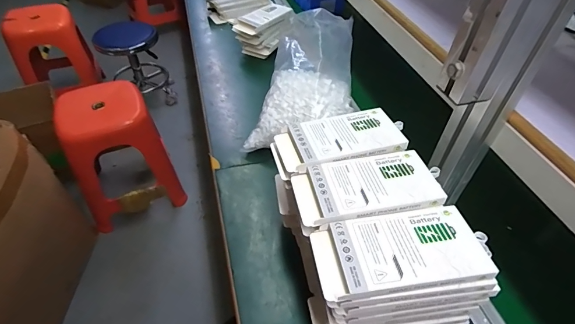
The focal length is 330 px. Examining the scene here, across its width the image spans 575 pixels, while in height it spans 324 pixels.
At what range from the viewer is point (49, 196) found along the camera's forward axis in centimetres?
100.0

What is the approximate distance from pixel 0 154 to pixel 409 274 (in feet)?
2.920

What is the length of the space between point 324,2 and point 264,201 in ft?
2.409

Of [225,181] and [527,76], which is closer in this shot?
[527,76]

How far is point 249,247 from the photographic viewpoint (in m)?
0.502

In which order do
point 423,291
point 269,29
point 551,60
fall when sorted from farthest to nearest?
point 269,29 > point 551,60 > point 423,291

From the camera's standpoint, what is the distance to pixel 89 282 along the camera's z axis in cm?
120.9

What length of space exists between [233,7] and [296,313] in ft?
2.969

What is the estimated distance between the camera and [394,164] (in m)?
0.389

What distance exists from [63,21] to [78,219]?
3.275 feet

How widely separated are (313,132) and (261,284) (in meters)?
0.227

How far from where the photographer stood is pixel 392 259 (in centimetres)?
30.5

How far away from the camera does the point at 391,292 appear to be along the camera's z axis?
289 mm

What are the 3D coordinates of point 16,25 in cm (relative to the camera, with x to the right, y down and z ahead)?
(-114.9, -57.7, 138.5)

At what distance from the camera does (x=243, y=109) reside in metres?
0.766

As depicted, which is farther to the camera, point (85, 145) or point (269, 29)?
point (85, 145)

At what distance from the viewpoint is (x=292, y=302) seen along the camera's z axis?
17.62 inches

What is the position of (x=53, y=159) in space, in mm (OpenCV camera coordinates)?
(-888, -10, 1230)

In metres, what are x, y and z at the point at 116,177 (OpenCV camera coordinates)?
(-0.796, 0.072, 1.514)

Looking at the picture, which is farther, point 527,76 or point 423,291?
point 527,76

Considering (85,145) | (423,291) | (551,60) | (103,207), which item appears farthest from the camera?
(103,207)

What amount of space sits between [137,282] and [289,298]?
106.3cm

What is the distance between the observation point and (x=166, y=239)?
1.342 m
